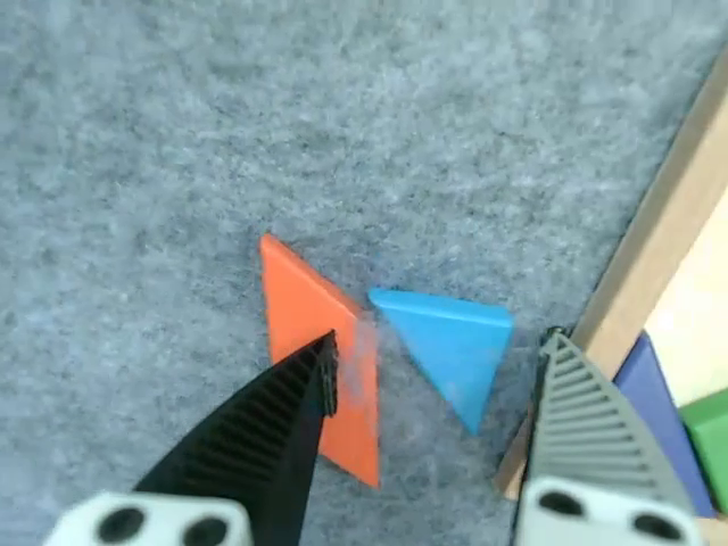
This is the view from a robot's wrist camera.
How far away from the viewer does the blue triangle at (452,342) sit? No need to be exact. around 0.12 m
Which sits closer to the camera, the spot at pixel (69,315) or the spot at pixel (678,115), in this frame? the spot at pixel (678,115)
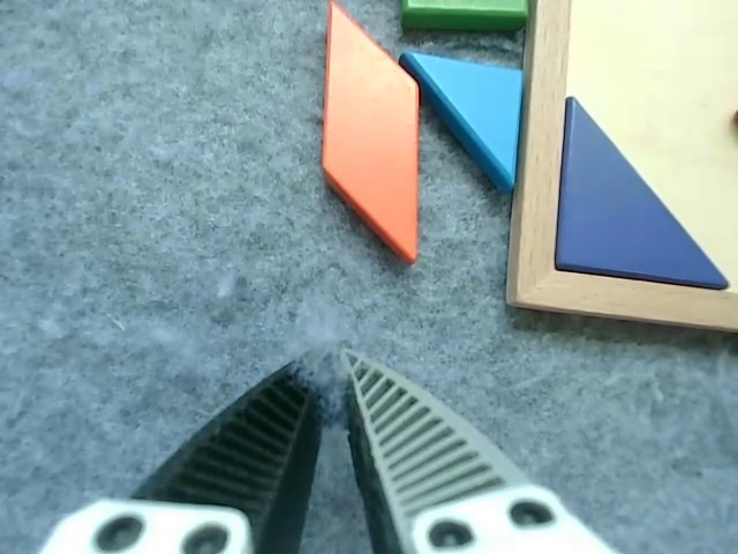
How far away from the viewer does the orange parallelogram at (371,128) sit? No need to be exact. around 0.14 m
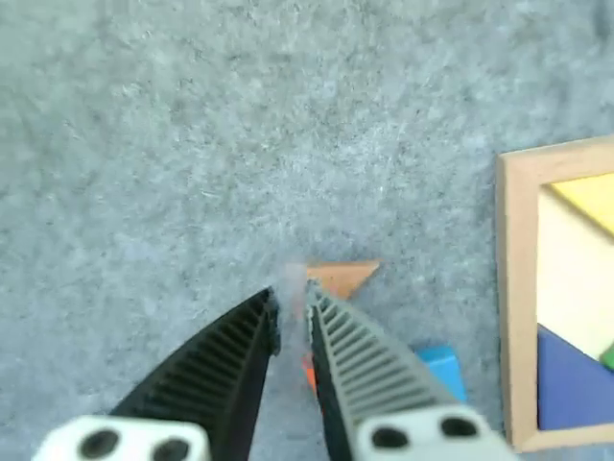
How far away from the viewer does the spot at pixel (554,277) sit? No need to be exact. around 0.15 m
